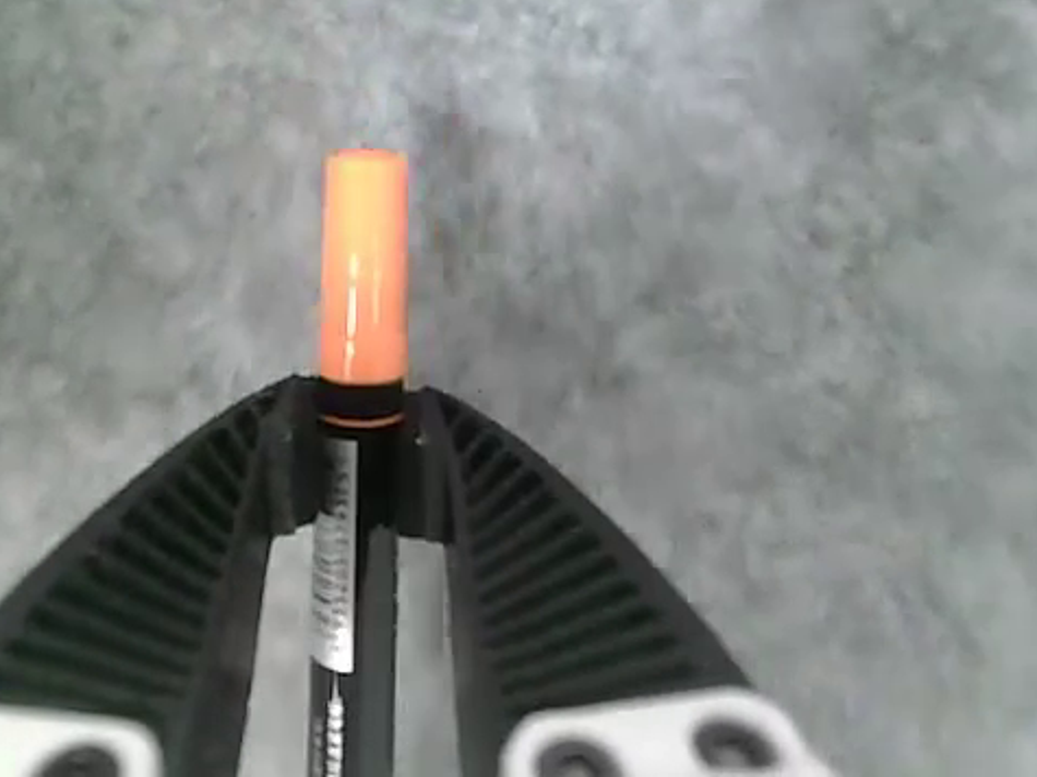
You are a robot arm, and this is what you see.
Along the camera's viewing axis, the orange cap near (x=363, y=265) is 11.2 cm out.
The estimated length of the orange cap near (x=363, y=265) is 2.7 cm.
